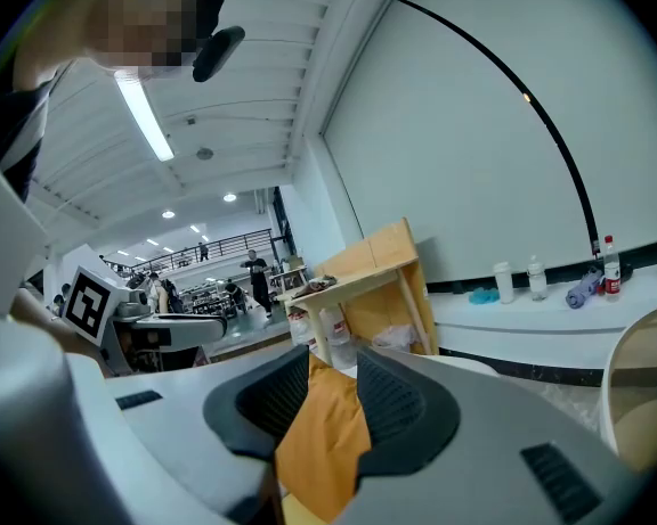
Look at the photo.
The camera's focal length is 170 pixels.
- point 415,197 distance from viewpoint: 1108 millimeters
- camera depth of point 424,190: 1022 millimeters
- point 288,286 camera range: 2931 millimeters
